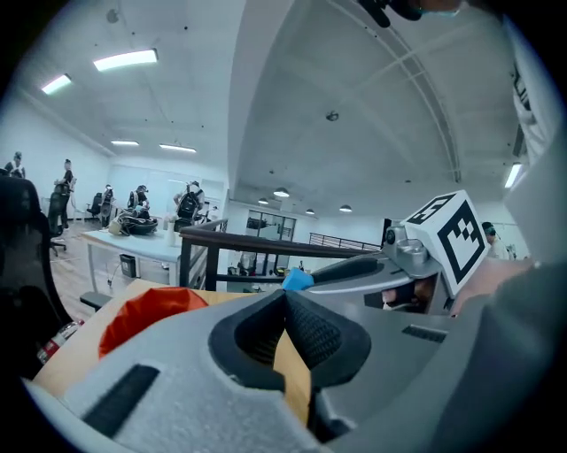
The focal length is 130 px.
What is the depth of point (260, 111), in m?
2.369
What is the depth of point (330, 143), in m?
3.041
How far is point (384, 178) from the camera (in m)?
3.840
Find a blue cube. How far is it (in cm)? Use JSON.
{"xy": [297, 280], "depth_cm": 13.9}
